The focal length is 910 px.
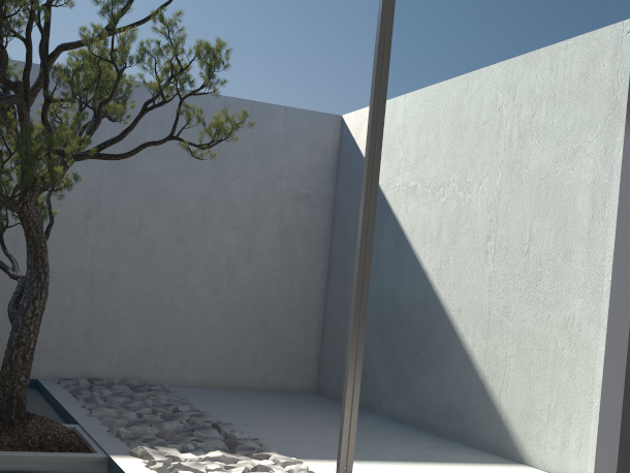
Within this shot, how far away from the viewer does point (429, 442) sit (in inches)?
107

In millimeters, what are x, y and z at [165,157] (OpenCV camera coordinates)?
(-1376, -726, 8404)

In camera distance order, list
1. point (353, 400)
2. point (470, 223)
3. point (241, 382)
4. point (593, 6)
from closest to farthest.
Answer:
point (353, 400) → point (470, 223) → point (593, 6) → point (241, 382)

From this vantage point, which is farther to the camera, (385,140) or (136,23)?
(136,23)

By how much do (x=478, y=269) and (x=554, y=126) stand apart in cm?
52

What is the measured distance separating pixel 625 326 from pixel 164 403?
15.4 ft

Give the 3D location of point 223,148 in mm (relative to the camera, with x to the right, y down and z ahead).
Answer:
(-863, -830, 8628)

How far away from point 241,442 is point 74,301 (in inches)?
124

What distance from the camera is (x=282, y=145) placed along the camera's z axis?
887 centimetres

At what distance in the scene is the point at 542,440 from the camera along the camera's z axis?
288 cm

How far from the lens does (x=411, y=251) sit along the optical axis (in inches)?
107

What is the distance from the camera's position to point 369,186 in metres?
2.64

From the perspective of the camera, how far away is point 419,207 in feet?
8.93

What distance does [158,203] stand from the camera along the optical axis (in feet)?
27.4

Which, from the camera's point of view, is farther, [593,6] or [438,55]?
[593,6]

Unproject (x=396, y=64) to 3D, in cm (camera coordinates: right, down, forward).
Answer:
(23, -50, 270)

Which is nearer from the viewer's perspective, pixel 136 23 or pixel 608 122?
pixel 608 122

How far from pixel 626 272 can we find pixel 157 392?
17.5 ft

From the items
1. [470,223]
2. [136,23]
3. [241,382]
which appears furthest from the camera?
[241,382]

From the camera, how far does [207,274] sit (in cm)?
853

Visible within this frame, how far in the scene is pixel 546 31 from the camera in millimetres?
2915

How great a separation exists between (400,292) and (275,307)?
6163 millimetres

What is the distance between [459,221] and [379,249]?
28cm
